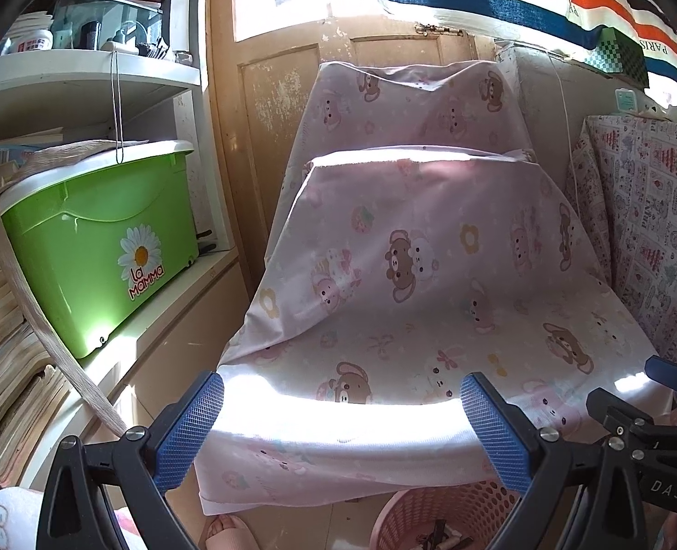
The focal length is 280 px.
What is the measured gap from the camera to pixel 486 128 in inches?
17.34

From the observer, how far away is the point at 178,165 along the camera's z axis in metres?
0.48

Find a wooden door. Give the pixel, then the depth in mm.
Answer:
(269,100), 650 mm

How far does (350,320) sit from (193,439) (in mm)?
286

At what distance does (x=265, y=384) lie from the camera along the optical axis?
0.27 m

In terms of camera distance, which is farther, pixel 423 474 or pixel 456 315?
pixel 456 315

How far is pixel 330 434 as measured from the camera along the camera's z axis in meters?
0.21

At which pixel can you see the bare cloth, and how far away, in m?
(434,283), 0.340 m

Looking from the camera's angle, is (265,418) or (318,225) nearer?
(265,418)

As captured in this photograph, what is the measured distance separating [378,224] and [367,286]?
79mm

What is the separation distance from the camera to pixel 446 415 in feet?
0.69

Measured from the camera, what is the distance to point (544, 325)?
28.9cm

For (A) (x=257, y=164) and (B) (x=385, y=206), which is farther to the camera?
(A) (x=257, y=164)

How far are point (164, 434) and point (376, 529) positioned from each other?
1.183 feet

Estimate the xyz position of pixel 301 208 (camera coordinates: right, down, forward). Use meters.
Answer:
(-0.044, -0.080, 0.329)

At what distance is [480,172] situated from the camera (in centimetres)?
29.4

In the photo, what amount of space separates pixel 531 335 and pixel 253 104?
31.97 inches

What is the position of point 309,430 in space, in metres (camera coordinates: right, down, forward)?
(-0.026, 0.133, 0.216)

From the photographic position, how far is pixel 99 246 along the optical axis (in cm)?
30.8

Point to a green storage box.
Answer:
(89, 247)
